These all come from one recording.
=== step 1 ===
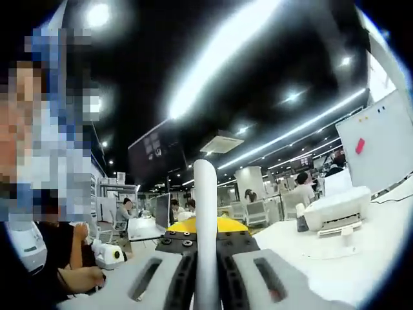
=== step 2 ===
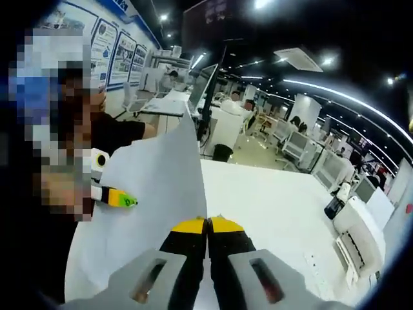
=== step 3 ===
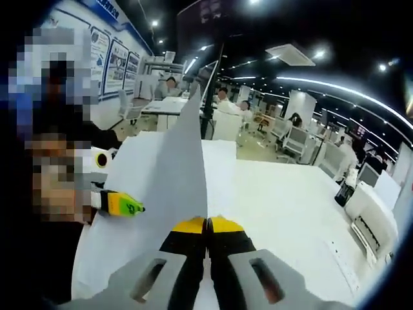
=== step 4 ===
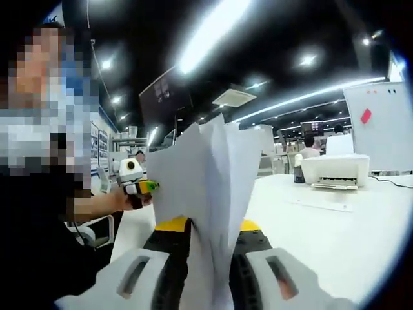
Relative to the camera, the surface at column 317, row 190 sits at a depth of 0.5 m.
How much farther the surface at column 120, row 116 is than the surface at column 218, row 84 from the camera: 1.0 m.
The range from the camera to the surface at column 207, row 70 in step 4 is 2.4 m.
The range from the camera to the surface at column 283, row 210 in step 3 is 0.3 m.
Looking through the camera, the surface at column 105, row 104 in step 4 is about 2.9 m away.
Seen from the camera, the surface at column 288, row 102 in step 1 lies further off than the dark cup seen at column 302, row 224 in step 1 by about 1.9 m.
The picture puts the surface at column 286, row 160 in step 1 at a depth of 5.0 m.
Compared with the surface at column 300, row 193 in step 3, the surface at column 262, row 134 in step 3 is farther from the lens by 3.4 m.
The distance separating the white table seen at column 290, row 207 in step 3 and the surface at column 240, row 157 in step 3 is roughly 2.2 m.
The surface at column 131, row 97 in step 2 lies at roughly 2.1 m from the camera.
